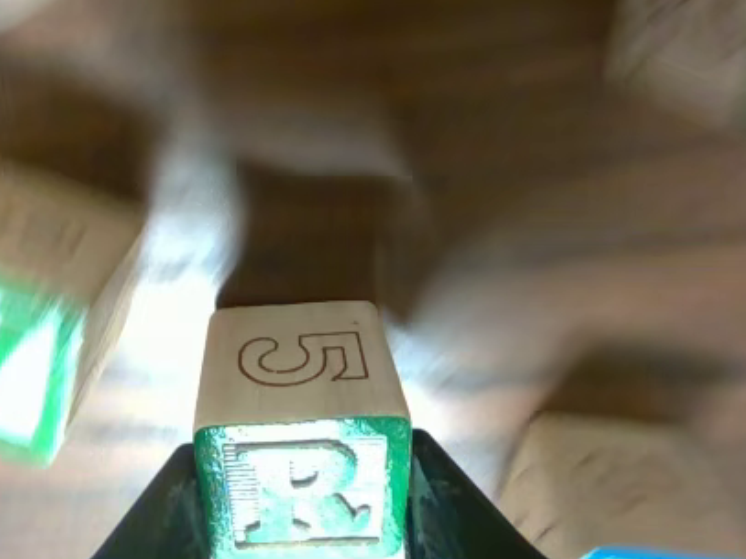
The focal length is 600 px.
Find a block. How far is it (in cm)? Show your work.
Pixel: (301, 424)
Opposite edges: (194, 438), (408, 427)
Size in pixels = √((408 − 194)² + (438 − 427)²) = 214 px
Real size ≈ 3.0 cm
Distance = focal length × real size / size in pixels = 600 × 3.0 / 214 = 8.4 cm
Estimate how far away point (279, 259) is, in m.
0.104
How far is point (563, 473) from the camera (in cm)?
10.5
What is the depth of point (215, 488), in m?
0.086
